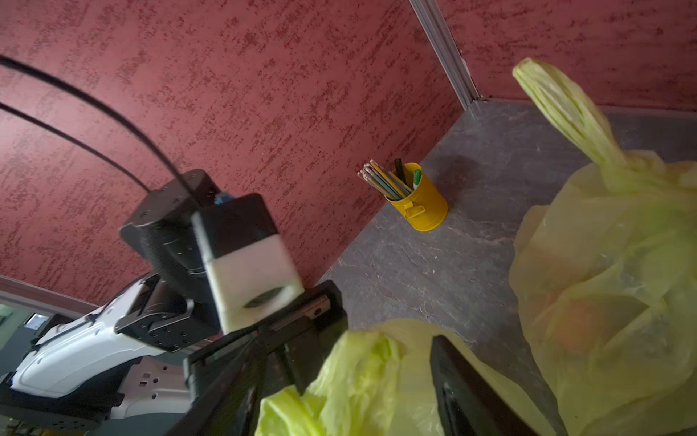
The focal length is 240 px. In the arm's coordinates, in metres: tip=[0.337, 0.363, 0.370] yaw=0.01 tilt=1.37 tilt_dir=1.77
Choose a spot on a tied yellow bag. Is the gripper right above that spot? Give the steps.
Tied yellow bag: at (603, 274)
Spot straight below the gripper: below the image
Gap right in the image ≈ 0.113 m
Gap up in the image ≈ 0.083 m
Image right, in the arm's axes = (cos(yaw), sin(yaw)) = (cos(0.01), sin(0.01)) = (1.000, 0.010)
Image up, in the arm's axes = (-sin(yaw), cos(yaw)) = (-0.010, 1.000)
Move = gap right × image right + gap up × image up = 0.113 × (1.000, 0.010) + 0.083 × (-0.010, 1.000) = (0.112, 0.084) m
Target = tip + move = (0.337, 0.363) + (0.112, 0.084) = (0.449, 0.447) m
Distance to move = √(0.112² + 0.084²) = 0.140 m
Lined up (within 0.02 m)? 0.140 ≥ 0.02, so no
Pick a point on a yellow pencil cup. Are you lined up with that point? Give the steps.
Yellow pencil cup: at (422, 208)
Spot straight below the gripper: below the image
Gap right in the image ≈ -0.034 m
Gap up in the image ≈ 0.337 m
Image right, in the arm's axes = (cos(yaw), sin(yaw)) = (cos(0.01), sin(0.01)) = (1.000, 0.010)
Image up, in the arm's axes = (-sin(yaw), cos(yaw)) = (-0.010, 1.000)
Move = gap right × image right + gap up × image up = -0.034 × (1.000, 0.010) + 0.337 × (-0.010, 1.000) = (-0.037, 0.337) m
Target = tip + move = (0.337, 0.363) + (-0.037, 0.337) = (0.300, 0.700) m
Distance to move = √((-0.037)² + 0.337²) = 0.339 m
Lined up (within 0.02 m)? 0.339 ≥ 0.02, so no
